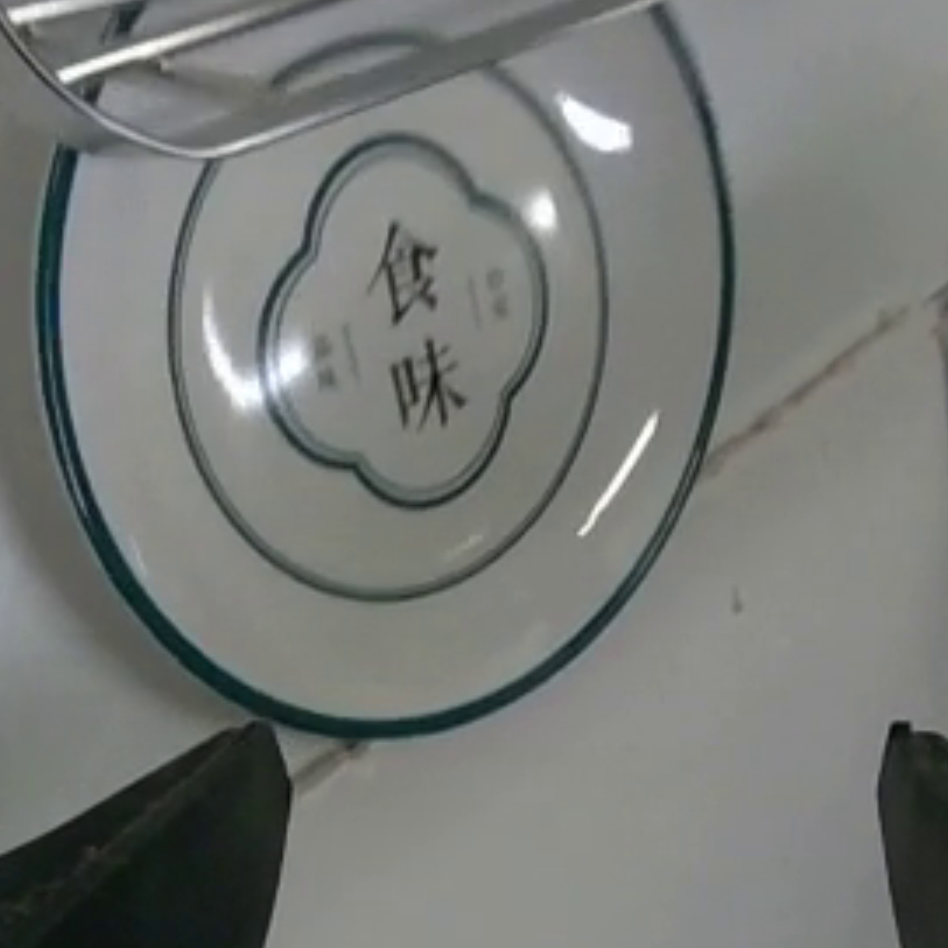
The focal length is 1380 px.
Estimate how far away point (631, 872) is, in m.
0.386
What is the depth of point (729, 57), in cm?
35.0
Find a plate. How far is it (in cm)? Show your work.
Position in the image: (386, 369)
Opposite edges: (345, 120), (485, 713)
Size in the image = sqrt((485 - 345)^2 + (713 - 120)^2) = 609 px
Real size: about 13.0 cm
Depth = focal length * real size / size in the image = 1380 * 13.0 / 609 = 29.5 cm
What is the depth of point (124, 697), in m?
0.259
